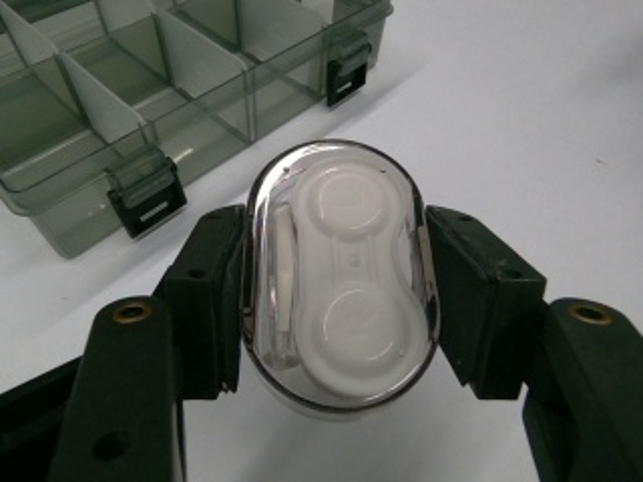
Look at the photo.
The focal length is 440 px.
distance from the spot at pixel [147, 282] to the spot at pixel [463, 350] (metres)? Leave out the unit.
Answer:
0.121
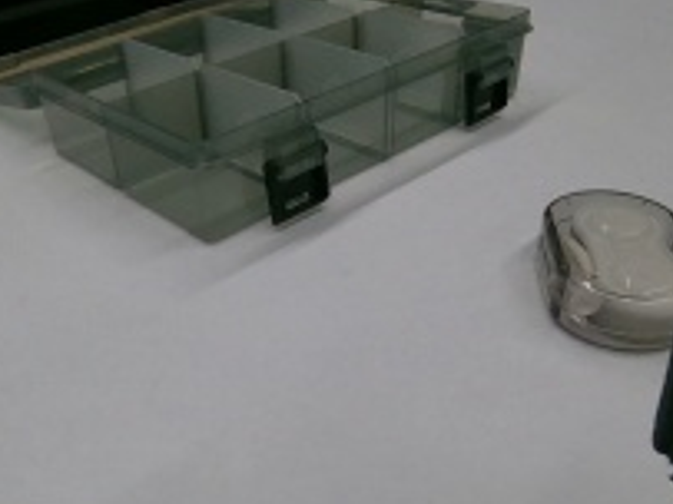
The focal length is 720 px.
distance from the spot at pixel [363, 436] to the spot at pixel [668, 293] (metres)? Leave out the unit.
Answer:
0.093
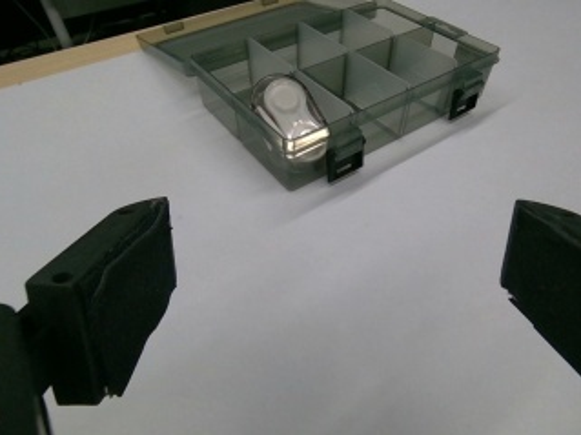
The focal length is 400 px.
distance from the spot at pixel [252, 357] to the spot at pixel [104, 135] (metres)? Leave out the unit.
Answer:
0.209
